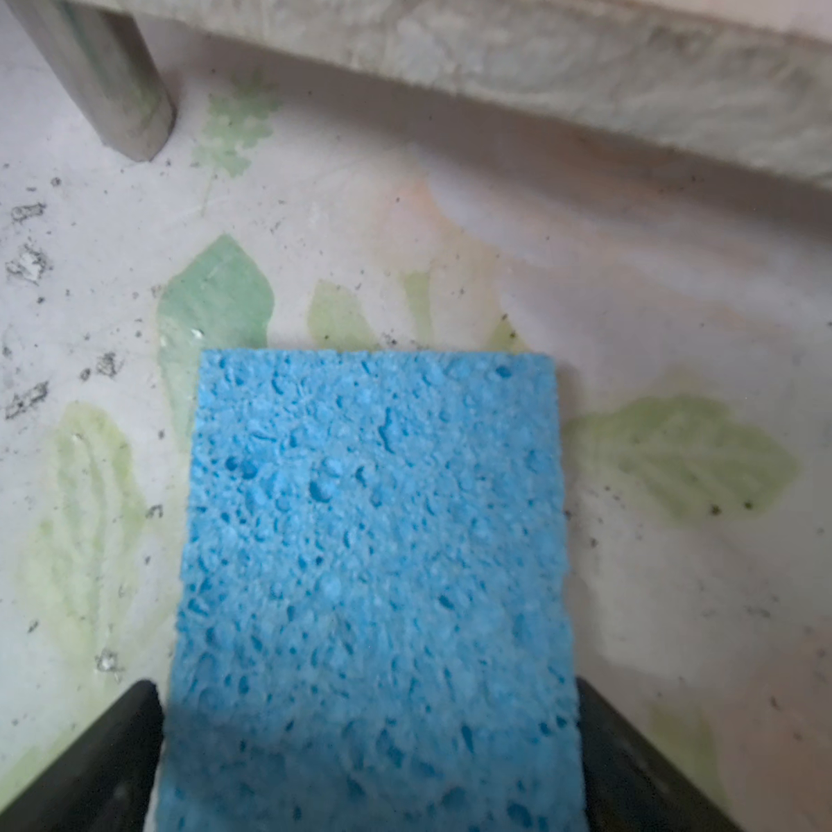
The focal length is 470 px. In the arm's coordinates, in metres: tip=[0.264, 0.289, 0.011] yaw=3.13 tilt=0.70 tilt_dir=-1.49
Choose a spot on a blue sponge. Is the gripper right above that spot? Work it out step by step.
Blue sponge: pixel (371, 700)
Spot straight below the gripper: (351, 707)
Offset right in the picture ~ 0.005 m
Offset up in the picture ~ 0.005 m
Picture right, in the arm's axes = (cos(yaw), sin(yaw)) = (cos(3.13), sin(3.13)) = (-1.000, 0.012)
Picture up, in the arm's axes = (-sin(yaw), cos(yaw)) = (-0.012, -1.000)
Move = offset right * picture right + offset up * picture up = 0.005 * (-1.000, 0.012) + 0.005 * (-0.012, -1.000) = (-0.005, -0.005) m
New position = tip + move = (0.264, 0.289) + (-0.005, -0.005) = (0.259, 0.284) m
Distance to move = sqrt((-0.005)**2 + (-0.005)**2) = 0.007 m
Lined up (within 0.02 m)? 0.007 < 0.02, so yes
